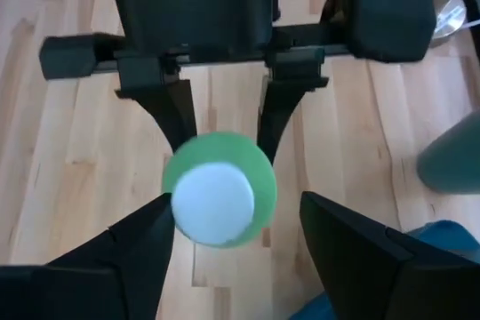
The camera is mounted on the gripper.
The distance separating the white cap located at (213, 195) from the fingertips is 1.9 centimetres.
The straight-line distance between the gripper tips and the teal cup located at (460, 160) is 25.6 centimetres.
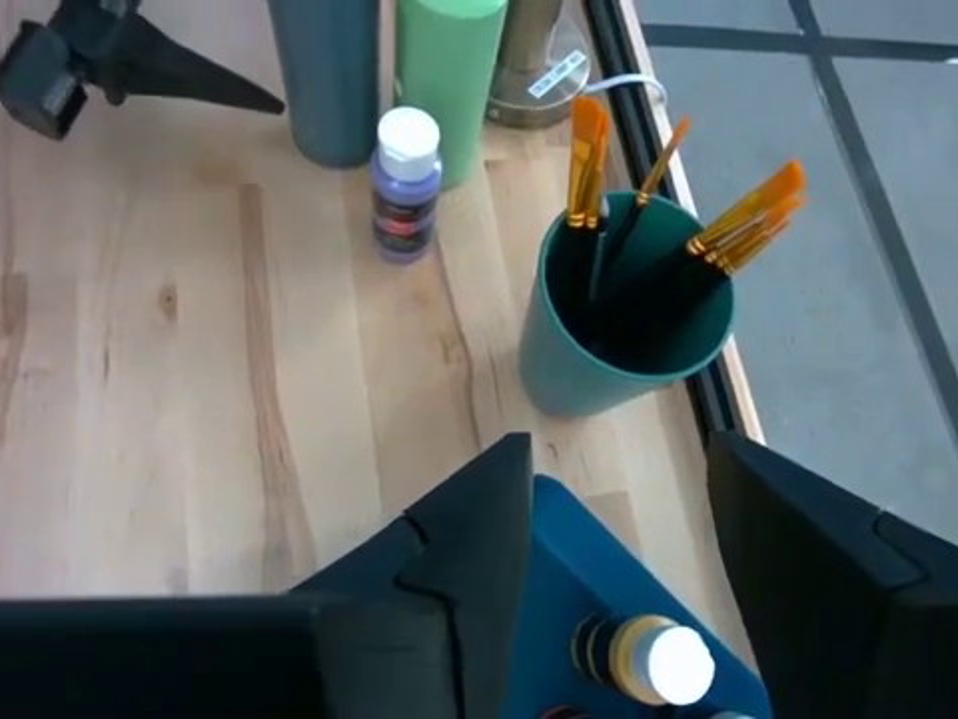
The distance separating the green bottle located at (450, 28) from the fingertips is 24.4 centimetres.
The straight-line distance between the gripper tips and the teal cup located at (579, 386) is 18.2 centimetres.
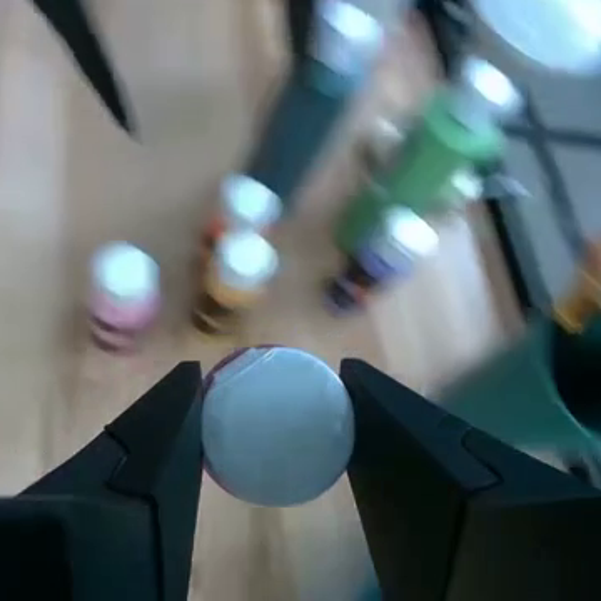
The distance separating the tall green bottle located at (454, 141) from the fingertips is 24.8 centimetres.
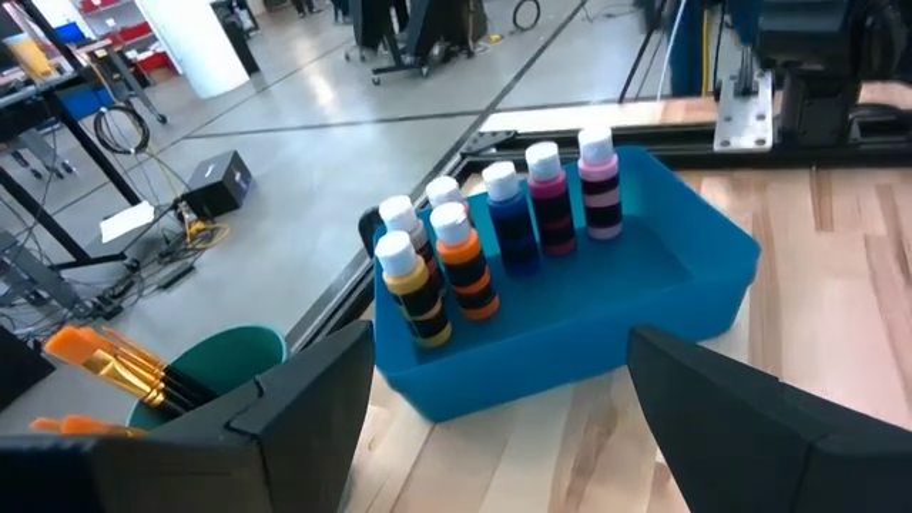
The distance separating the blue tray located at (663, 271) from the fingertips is 31.3 centimetres.
